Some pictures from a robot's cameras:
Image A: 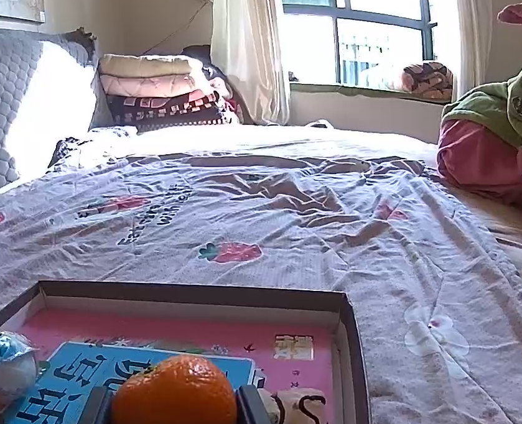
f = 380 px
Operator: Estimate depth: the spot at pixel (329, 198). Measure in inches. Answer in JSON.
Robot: {"result_in": 26.0}
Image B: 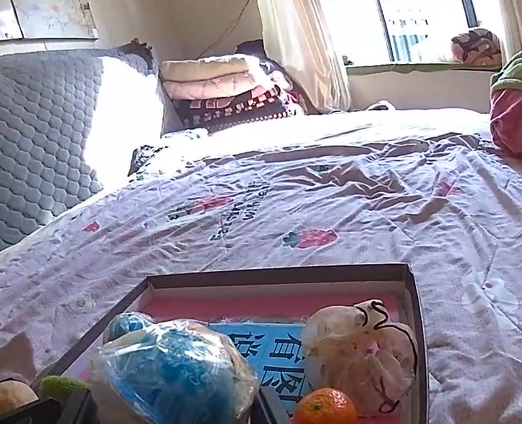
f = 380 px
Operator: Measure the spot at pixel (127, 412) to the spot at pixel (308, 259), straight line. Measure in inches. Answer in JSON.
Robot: {"result_in": 15.8}
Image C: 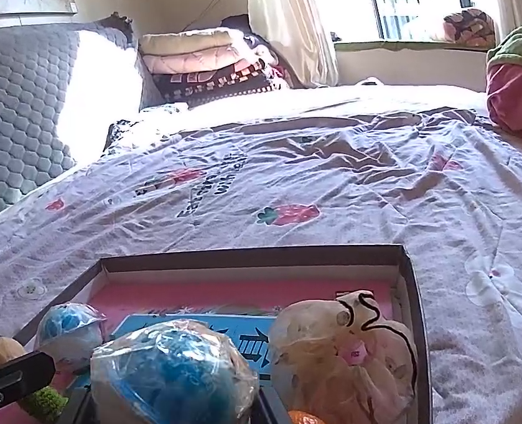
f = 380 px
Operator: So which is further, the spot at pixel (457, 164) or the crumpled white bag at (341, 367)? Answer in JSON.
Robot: {"result": "spot at pixel (457, 164)"}
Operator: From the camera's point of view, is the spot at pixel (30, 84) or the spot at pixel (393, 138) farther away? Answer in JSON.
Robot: {"result": "spot at pixel (30, 84)"}
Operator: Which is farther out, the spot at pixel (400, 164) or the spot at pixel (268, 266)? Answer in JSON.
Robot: {"result": "spot at pixel (400, 164)"}
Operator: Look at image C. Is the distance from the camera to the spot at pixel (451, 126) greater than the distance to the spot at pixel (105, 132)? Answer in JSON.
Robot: {"result": false}
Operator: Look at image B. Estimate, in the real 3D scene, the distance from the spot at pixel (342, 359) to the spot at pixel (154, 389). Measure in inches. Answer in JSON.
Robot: {"result_in": 7.2}
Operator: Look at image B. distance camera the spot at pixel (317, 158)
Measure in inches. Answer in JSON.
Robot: {"result_in": 35.5}
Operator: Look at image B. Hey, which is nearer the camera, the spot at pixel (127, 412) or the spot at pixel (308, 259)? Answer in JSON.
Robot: {"result": "spot at pixel (127, 412)"}
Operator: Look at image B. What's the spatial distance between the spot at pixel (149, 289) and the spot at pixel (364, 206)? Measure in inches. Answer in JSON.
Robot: {"result_in": 14.3}
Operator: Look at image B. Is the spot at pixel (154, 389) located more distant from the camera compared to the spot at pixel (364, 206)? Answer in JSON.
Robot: {"result": false}
